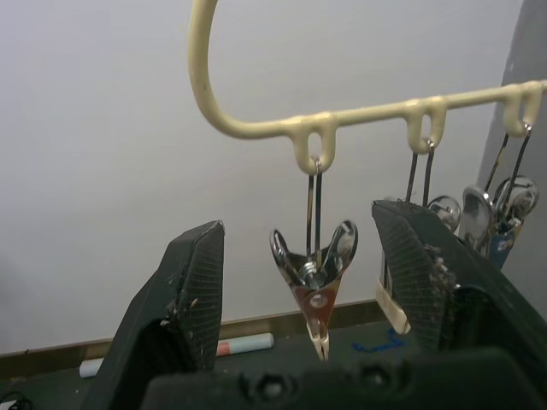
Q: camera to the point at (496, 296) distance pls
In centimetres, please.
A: 6.1 centimetres
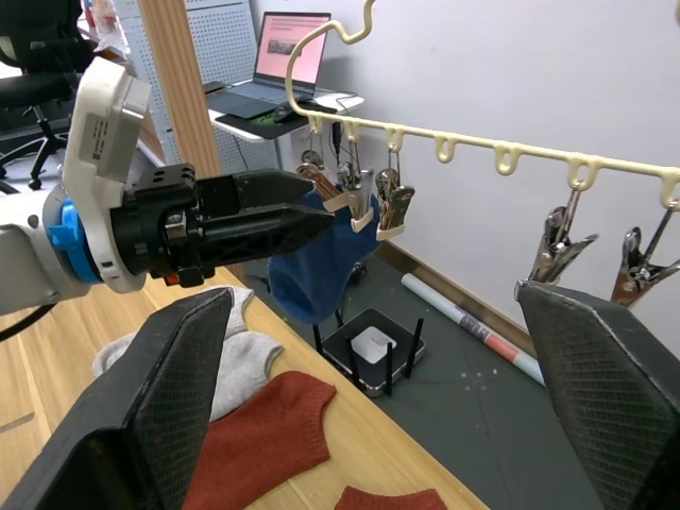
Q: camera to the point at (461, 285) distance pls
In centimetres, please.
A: 134.9 centimetres
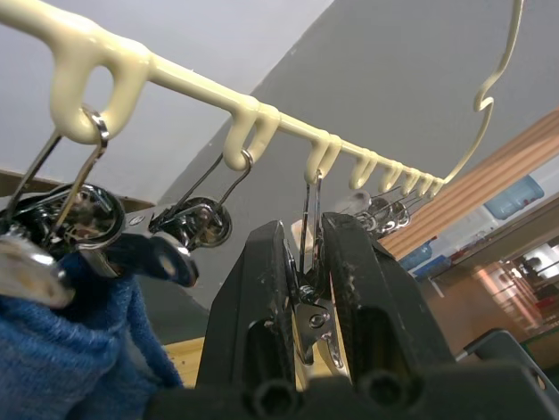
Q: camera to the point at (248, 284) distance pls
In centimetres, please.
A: 7.3 centimetres
